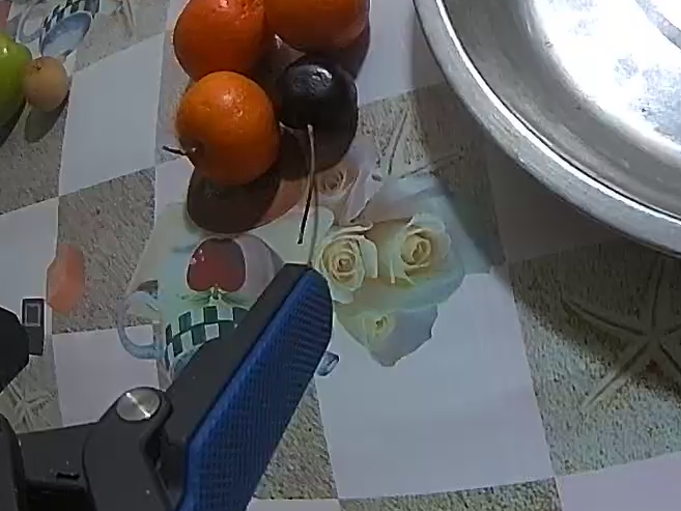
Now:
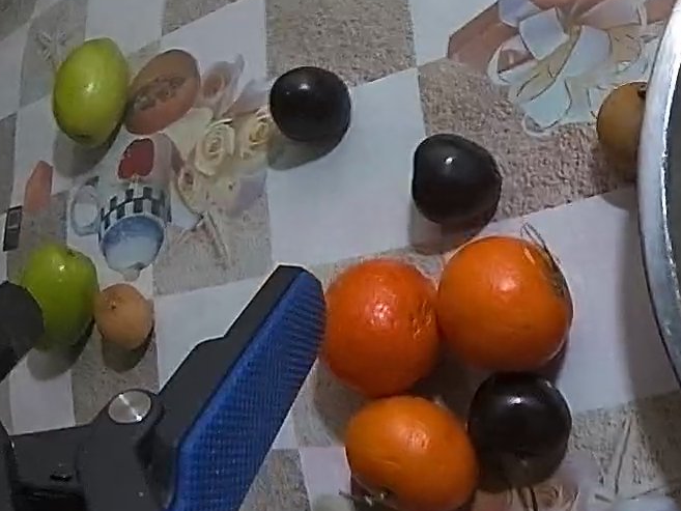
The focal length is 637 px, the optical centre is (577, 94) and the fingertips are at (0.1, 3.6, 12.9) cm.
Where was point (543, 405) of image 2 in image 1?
[333, 77]
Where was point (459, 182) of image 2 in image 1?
out of view
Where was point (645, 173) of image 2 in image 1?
out of view
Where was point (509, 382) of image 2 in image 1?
[310, 61]
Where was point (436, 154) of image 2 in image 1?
out of view
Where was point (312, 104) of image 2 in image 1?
out of view
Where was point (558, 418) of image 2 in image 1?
[344, 91]
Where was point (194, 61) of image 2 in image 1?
out of view
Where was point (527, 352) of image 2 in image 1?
[323, 27]
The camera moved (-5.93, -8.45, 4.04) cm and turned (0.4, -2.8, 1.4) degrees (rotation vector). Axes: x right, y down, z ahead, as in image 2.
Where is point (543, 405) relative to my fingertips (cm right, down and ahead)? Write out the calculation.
Match in image 1: (333, 77)
Lens distortion: too large to triangulate
Estimated depth ≈ 15.1 cm
Right of the camera ≈ -0.9 cm
Down from the camera ≈ 8.1 cm
Offset = (right, down, depth) - fingertips = (-0.9, 8.1, 15.1) - (0.1, 3.6, 12.9) = (-1.0, 4.5, 2.2) cm
Is that point where the fingertips would close? no
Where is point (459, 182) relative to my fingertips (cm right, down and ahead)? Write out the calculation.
Match in image 1: out of view, so can't triangulate
Estimated depth ≈ 18.0 cm
Right of the camera = (x - centre x) · depth / focal length = (459 - 577) · 18.0 / 637 = -3.3 cm
Down from the camera = (y - centre y) · depth / focal length = (182 - 94) · 18.0 / 637 = 2.5 cm
Offset = (right, down, depth) - fingertips = (-3.3, 2.5, 18.0) - (0.1, 3.6, 12.9) = (-3.4, -1.1, 5.1) cm
Is that point where the fingertips would close? no
